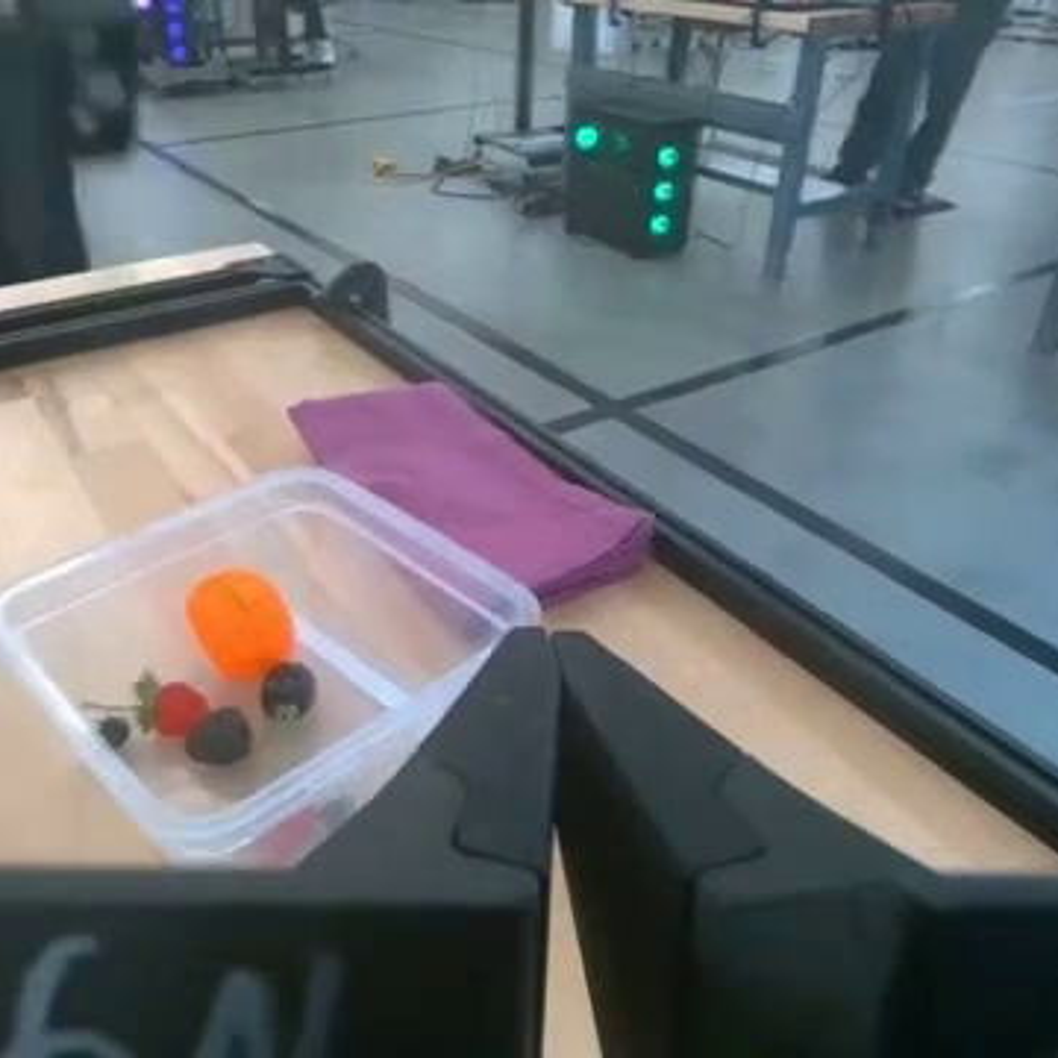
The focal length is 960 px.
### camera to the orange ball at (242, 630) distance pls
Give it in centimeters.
40.8cm

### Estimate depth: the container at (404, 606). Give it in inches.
18.2in

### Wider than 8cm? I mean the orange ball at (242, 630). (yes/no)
no

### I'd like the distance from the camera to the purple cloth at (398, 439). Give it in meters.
0.600m

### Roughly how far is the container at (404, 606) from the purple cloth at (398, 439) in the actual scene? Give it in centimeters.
16.6cm

